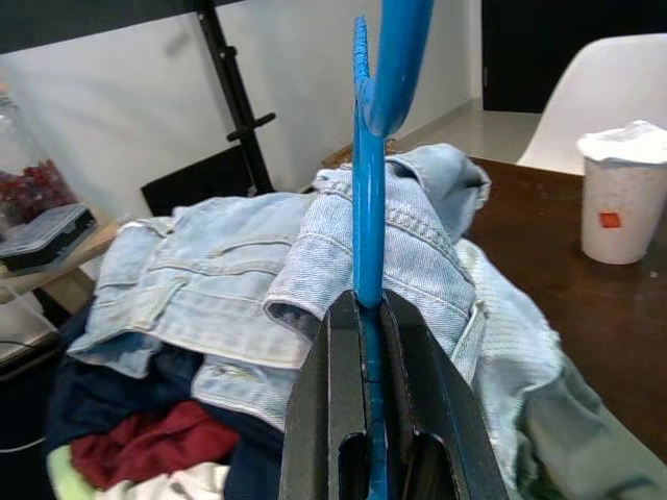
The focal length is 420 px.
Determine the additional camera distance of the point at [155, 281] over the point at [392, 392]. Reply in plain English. The front-to-back separation from the point at [392, 392] back to the point at [155, 281] is 206 mm.
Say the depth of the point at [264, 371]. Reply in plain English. The distance between the lens and the point at [264, 371] is 202 mm.
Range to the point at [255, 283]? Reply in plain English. Along the camera's viewing axis, the point at [255, 283] is 238 mm out.
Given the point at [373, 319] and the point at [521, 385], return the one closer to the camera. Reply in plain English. For the point at [373, 319] versus the point at [521, 385], closer to the camera is the point at [373, 319].
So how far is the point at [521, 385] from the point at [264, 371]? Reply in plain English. The segment joining the point at [521, 385] and the point at [264, 371] has a length of 121 mm.
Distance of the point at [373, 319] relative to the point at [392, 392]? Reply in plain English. A straight line from the point at [392, 392] to the point at [373, 319] would be 23 mm long.
